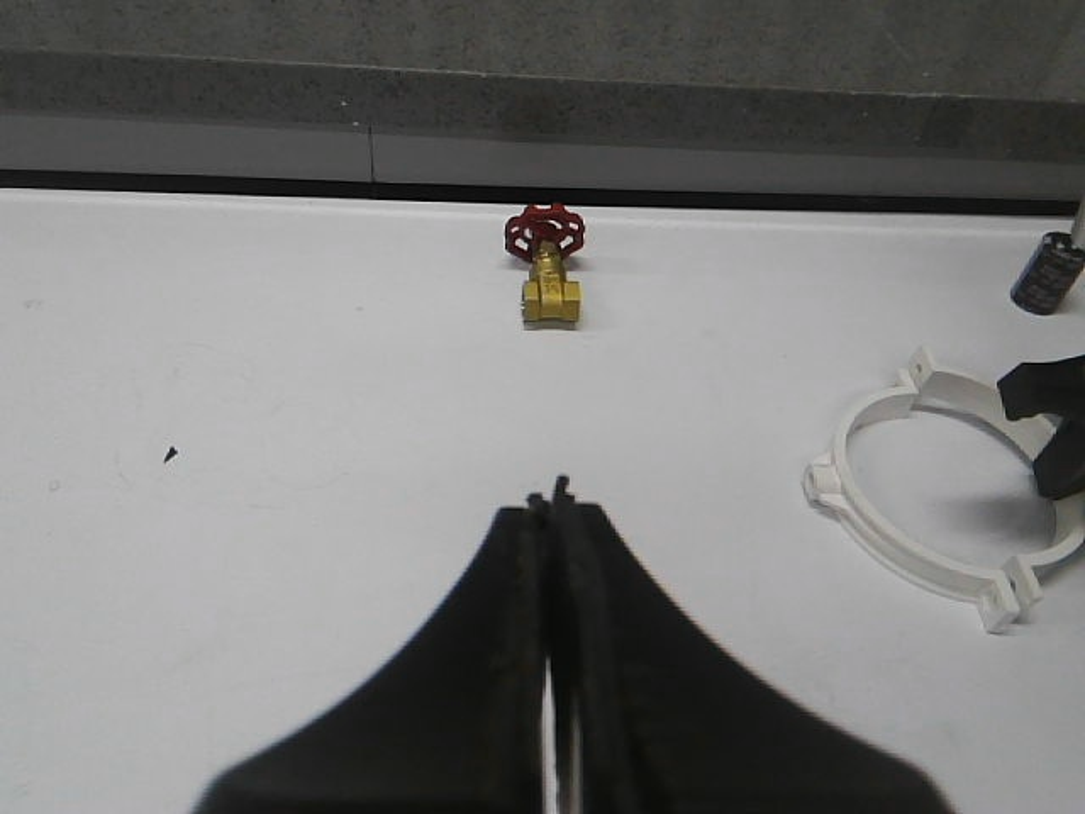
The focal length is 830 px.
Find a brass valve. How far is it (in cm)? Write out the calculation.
Pixel: (545, 236)
Endpoints: (545, 207), (545, 324)
Apparent size = 324 − 207 = 117 px
True size ≈ 7.5 cm
Distance = focal length × true size ÷ apparent size = 830 × 7.5 ÷ 117 = 53.2 cm
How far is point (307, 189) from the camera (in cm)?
58.5
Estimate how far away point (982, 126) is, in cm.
57.3
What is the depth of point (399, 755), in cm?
6.1
